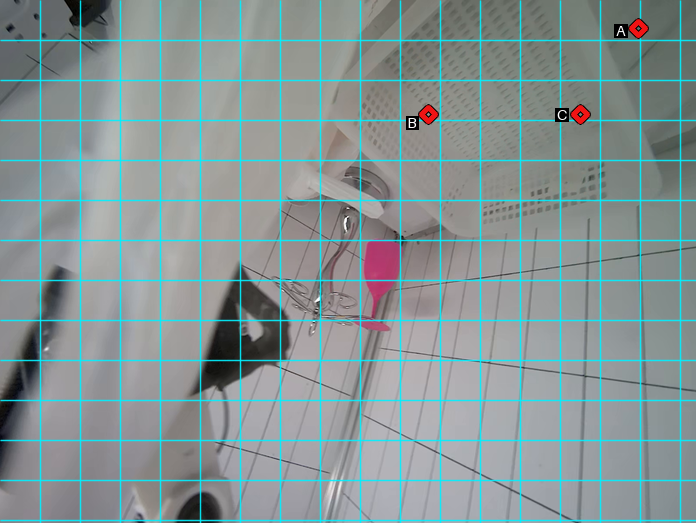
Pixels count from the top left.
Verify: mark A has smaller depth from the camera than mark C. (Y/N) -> Y
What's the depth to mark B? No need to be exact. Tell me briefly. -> Somewhere near 0.47 metres.
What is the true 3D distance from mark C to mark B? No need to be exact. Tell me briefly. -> About 0.20 metres.
